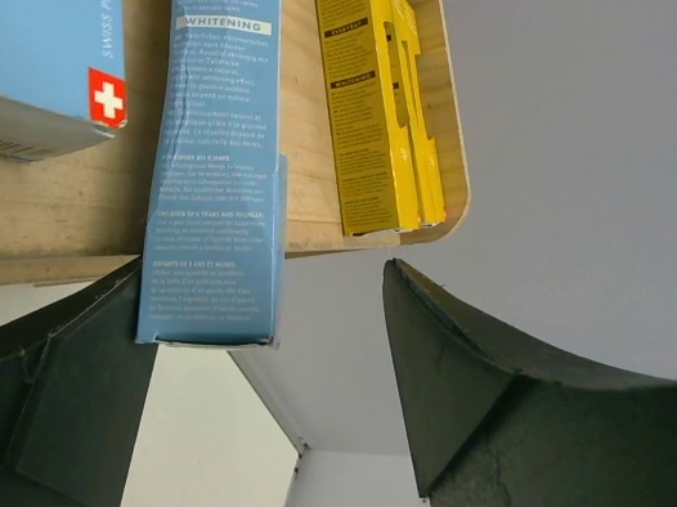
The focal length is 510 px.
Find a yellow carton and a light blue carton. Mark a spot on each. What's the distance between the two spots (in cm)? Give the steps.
Yellow carton: pixel (368, 124), depth ~ 27.1 cm
Light blue carton: pixel (214, 239), depth ~ 12.8 cm
Difference across the image ~ 8.1 cm
Depth difference = 27.1 - 12.8 = 14.3 cm
Total distance = sqrt(difference across the image**2 + depth difference**2) = sqrt(8.1**2 + 14.3**2) = 16.4 cm
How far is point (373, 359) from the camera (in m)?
0.821
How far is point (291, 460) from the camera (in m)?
0.994
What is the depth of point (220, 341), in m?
0.122
